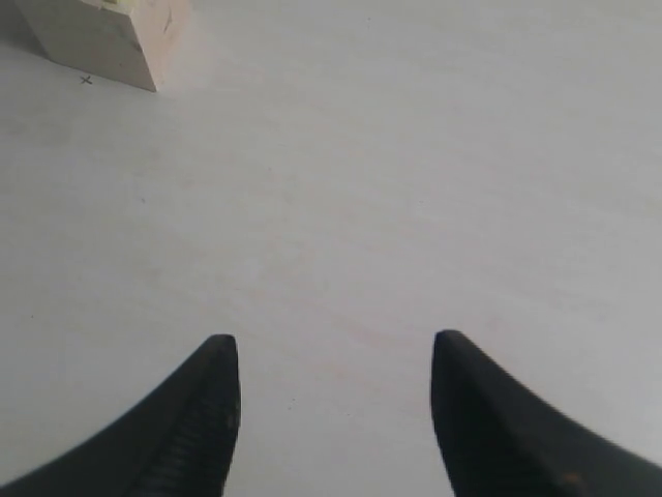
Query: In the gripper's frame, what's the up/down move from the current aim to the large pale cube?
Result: Looks like 2.8 in up.
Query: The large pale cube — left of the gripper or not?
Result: yes
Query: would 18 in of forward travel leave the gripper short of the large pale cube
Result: no
